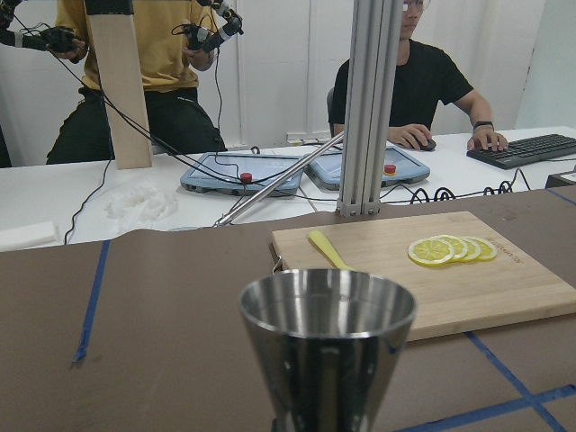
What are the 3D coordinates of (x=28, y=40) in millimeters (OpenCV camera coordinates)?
(-745, -511, 1191)

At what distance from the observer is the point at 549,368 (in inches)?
16.11

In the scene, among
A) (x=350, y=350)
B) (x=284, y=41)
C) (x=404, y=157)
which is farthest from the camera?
(x=284, y=41)

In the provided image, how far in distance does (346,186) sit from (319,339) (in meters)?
0.578

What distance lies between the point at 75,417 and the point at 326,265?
1.021 ft

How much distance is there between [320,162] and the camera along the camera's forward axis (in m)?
1.158

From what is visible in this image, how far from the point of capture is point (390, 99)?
61.6 cm

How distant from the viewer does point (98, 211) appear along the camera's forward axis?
94.5 cm

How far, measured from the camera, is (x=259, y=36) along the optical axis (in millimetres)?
2356

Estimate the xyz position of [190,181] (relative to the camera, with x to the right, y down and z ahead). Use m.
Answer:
(-0.243, -0.091, 1.036)

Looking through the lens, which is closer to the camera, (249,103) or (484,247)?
(484,247)

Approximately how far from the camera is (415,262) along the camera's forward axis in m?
0.545

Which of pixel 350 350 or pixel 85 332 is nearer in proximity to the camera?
pixel 350 350

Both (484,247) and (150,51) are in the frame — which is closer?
(484,247)

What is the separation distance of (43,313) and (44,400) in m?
0.133

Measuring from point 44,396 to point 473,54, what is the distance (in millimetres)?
2673

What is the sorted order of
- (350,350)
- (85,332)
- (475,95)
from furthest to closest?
1. (475,95)
2. (85,332)
3. (350,350)

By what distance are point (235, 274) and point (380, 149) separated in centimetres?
29.4

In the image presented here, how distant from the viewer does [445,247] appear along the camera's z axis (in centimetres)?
56.0

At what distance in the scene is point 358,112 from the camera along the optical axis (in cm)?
61.2

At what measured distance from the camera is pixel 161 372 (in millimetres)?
402

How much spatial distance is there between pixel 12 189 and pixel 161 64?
69.8cm

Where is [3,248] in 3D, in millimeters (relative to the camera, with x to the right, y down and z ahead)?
(-537, 58, 784)
